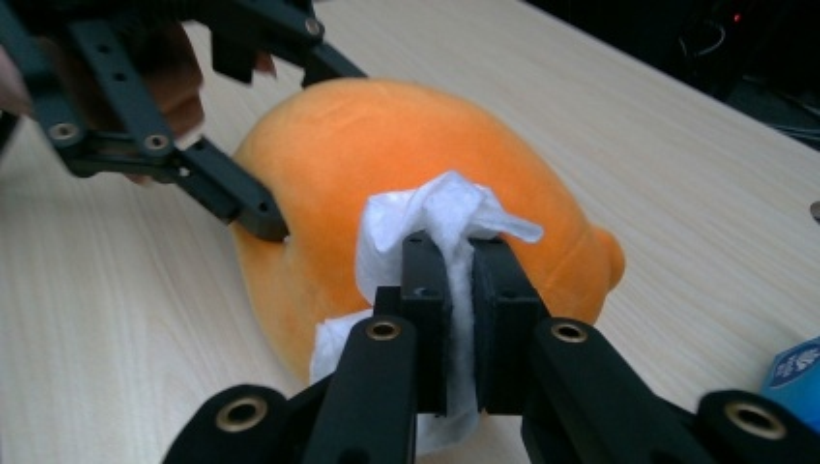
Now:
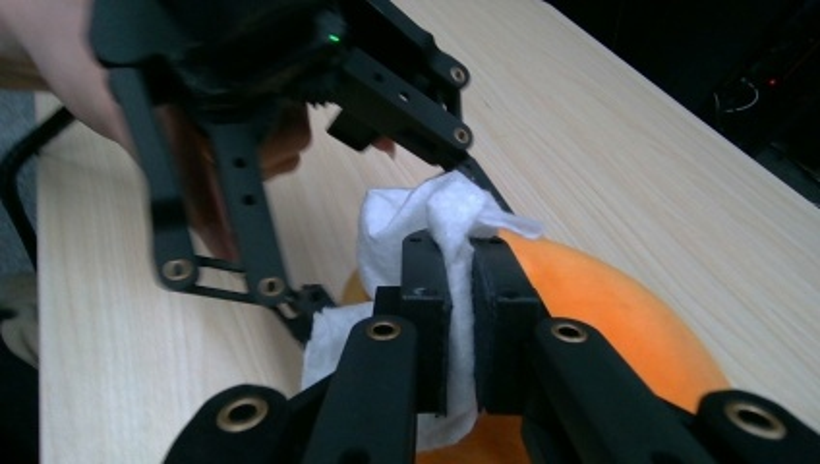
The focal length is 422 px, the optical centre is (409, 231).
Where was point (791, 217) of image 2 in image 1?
[729, 134]
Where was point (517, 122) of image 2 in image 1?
[447, 93]
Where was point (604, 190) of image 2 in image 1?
[536, 140]
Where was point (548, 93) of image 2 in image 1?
[478, 61]
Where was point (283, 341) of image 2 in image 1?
[223, 323]
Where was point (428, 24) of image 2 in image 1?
[356, 18]
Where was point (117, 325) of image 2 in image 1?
[65, 333]
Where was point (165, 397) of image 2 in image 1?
[113, 388]
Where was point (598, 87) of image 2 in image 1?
[529, 47]
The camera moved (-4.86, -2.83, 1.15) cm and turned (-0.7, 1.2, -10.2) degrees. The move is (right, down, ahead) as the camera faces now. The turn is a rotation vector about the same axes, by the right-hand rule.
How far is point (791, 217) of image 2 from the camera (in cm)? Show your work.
Match in image 1: (729, 134)
Lens distortion: small
With the camera's turn undone = (729, 134) rotated by (0.7, -1.2, 10.2) degrees = (728, 187)
Shift in x = 728 - 791 = -63 px
Pixels from centre = 728 - 409 = 319 px
Depth = (focal length * move right - pixels from centre * move ahead) / shift = (422 * (-4.86) - 319 * 1.15) / (-63) = (-2050.92 - 366.85) / (-63) = -2417.77 / (-63) = 38.4 cm
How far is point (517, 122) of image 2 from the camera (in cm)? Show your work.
Match in image 1: (447, 93)
Lens distortion: small
With the camera's turn undone = (447, 93) rotated by (0.7, -1.2, 10.2) degrees = (463, 96)
Shift in x = 463 - 517 = -54 px
Pixels from centre = 463 - 409 = 54 px
Depth = (focal length * move right - pixels from centre * move ahead) / shift = (422 * (-4.86) - 54 * 1.15) / (-54) = (-2050.92 - 62.1) / (-54) = -2113.02 / (-54) = 39.1 cm
